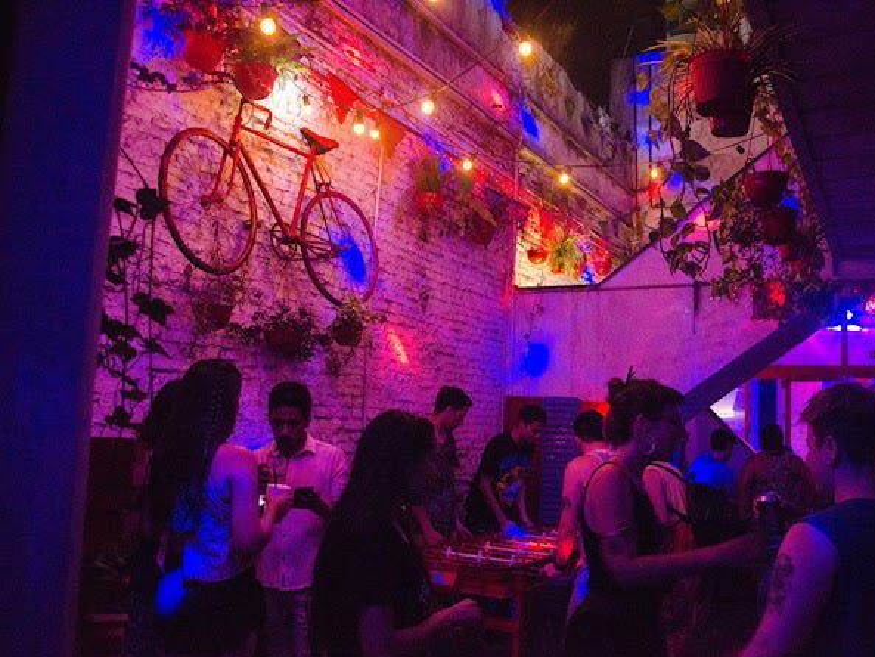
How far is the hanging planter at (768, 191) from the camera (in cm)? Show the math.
Edge pixels: (742, 188), (787, 188)
Actual span ≈ 25.1 cm
Span in the image = 787 - 742 = 45 px
Focal length ≈ 820 px
Distance = focal length × actual span / span in the image = 820 × 25.1 / 45 = 457.4 cm
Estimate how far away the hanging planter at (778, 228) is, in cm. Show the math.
Edge pixels: (778, 205), (778, 246)
Actual span ≈ 24.8 cm
Span in the image = 246 - 205 = 41 px
Distance = focal length × actual span / span in the image = 820 × 24.8 / 41 = 496.0 cm
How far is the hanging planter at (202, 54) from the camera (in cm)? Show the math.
Edge pixels: (204, 29), (204, 73)
Actual span ≈ 30.0 cm
Span in the image = 73 - 29 = 44 px
Distance = focal length × actual span / span in the image = 820 × 30.0 / 44 = 559.1 cm
